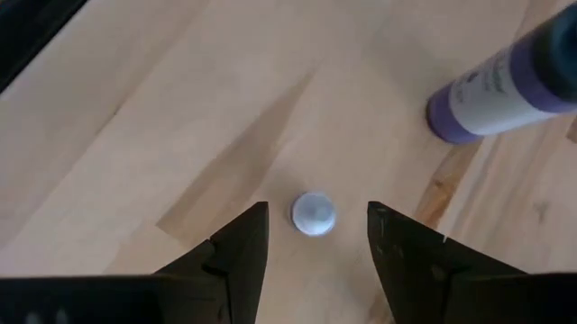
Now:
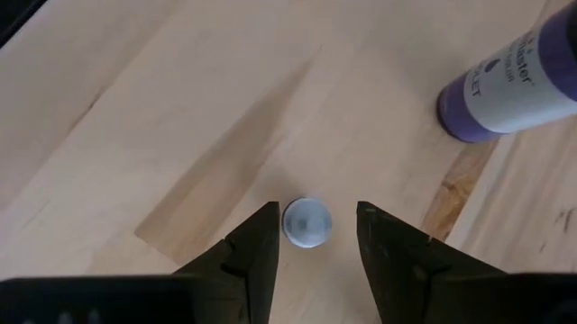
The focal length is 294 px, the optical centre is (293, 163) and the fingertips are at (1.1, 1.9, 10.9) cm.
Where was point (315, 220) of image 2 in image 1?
[321, 211]
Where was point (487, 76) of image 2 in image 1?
[468, 86]
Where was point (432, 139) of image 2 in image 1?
[422, 140]
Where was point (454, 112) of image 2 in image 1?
[442, 118]
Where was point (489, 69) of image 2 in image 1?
[470, 80]
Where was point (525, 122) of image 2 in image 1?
[501, 127]
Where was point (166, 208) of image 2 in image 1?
[185, 203]
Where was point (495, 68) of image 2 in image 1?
[475, 80]
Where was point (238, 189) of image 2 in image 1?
[249, 185]
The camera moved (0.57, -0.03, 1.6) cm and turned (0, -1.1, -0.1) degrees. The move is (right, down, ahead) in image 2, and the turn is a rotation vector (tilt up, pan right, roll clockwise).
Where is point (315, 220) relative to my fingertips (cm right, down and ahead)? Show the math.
Same point in image 1: (321, 211)
Lens distortion: small
With the camera's turn undone = (321, 211) rotated by (0, 1.1, 0.1) degrees = (327, 211)
Parallax in x = 327 − 315 = 12 px
Pixels from centre = 327 − 293 = 34 px
Depth = (focal length × move right − pixels from centre × move ahead) / parallax = (294 × 0.57 − 34 × 1.6) / 12 = (167.58 − 54.4) / 12 = 113.18 / 12 = 9.4 cm
Right of the camera = (x − centre x) × depth / focal length = (315 − 293) × 9.4 / 294 = 0.7 cm
Down from the camera = (y − centre y) × depth / focal length = (220 − 163) × 9.4 / 294 = 1.8 cm
From the fingertips = (right, down, depth) − fingertips = (0.7, 1.8, 9.4) − (1.1, 1.9, 10.9) = (-0.4, -0.1, -1.5) cm
Would the fingertips close on that exact spot? yes
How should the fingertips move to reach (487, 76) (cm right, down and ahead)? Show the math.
Same point in image 1: (468, 86)
Lens distortion: small
With the camera's turn undone = (468, 86) rotated by (0, 1.1, 0.1) degrees = (476, 85)
Parallax in x = 476 − 487 = -11 px
Pixels from centre = 476 − 293 = 183 px
Depth = (focal length × move right − pixels from centre × move ahead) / parallax = (294 × 0.57 − 183 × 1.6) / (-11) = (167.58 − 292.8) / (-11) = -125.22 / (-11) = 11.4 cm
Right of the camera = (x − centre x) × depth / focal length = (487 − 293) × 11.4 / 294 = 7.5 cm
Down from the camera = (y − centre y) × depth / focal length = (76 − 163) × 11.4 / 294 = -3.4 cm
From the fingertips = (right, down, depth) − fingertips = (7.5, -3.4, 11.4) − (1.1, 1.9, 10.9) = (6.4, -5.3, 0.5) cm
Would the fingertips close on that exact spot? no
